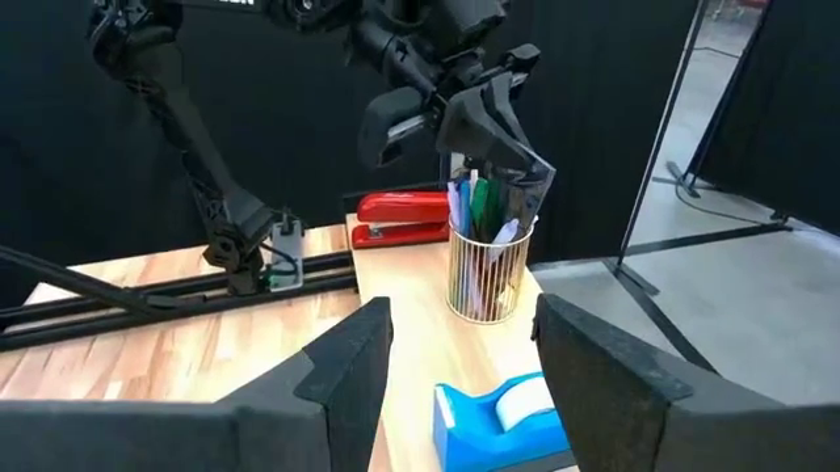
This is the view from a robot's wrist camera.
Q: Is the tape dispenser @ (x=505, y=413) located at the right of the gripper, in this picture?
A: yep
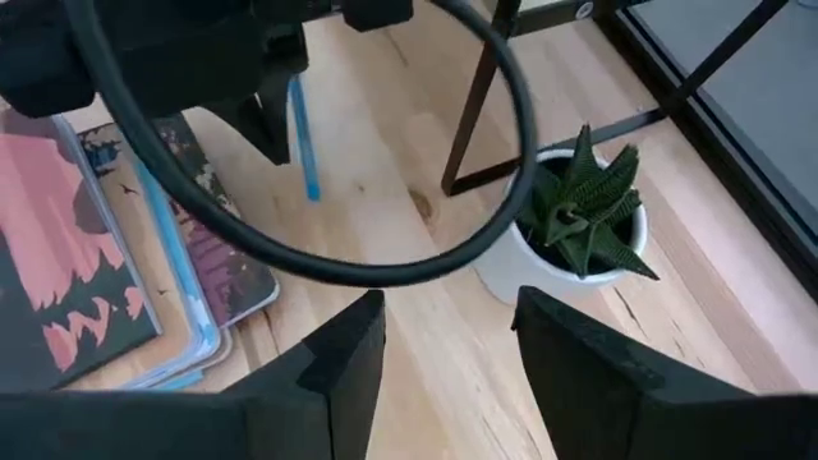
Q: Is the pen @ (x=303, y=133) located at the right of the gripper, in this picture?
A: nope
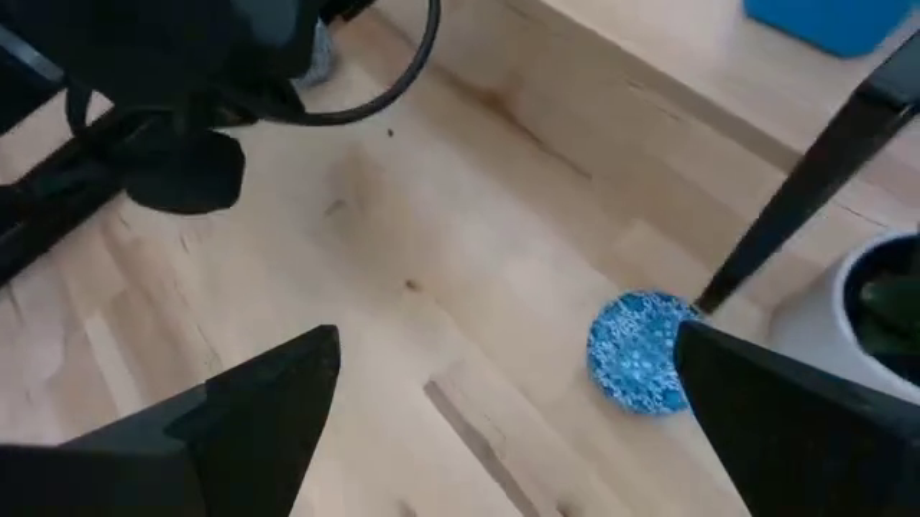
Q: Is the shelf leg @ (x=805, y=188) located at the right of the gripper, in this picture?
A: yep
